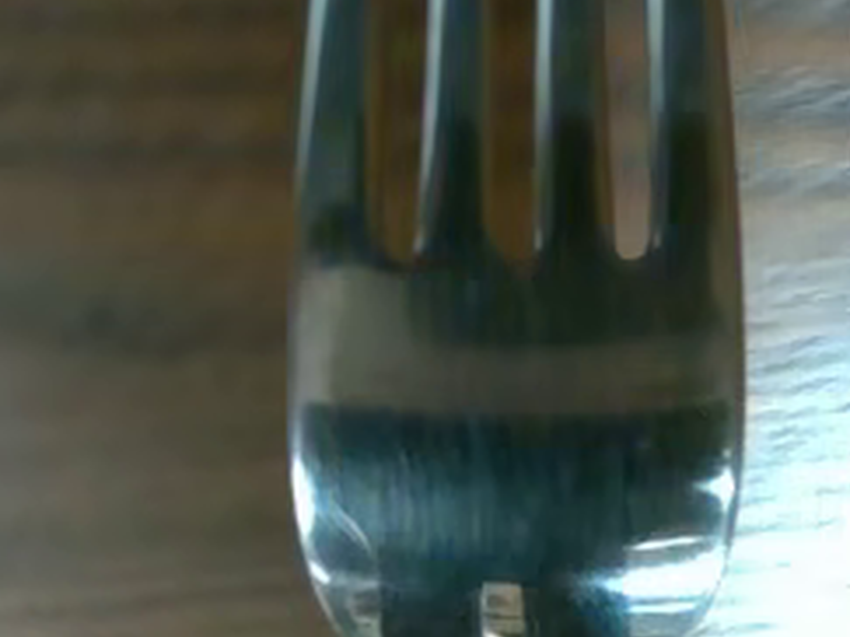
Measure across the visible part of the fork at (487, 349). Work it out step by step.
Real span ~ 3.0 cm
Endpoints: (292, 349), (739, 349)
Span in pixels = 739 - 292 = 447 px
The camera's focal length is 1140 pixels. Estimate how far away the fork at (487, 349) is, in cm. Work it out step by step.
Depth = focal length * real span / span in pixels = 1140 * 3.0 / 447 = 7.7 cm
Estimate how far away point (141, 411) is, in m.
0.086
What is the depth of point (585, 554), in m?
0.075
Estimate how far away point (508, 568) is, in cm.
7.5
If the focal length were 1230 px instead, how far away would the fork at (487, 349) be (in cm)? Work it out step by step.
Depth = focal length * real span / span in pixels = 1230 * 3.0 / 447 = 8.3 cm
